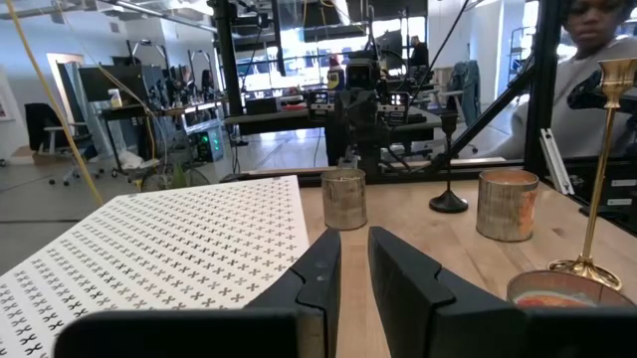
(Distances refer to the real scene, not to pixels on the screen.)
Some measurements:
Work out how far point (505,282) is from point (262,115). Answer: Estimated: 0.93 m.
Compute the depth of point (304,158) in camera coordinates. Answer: 3.27 m from the camera.
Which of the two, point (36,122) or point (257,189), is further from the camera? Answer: Point (36,122).
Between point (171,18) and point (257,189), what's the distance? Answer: roughly 5.06 m
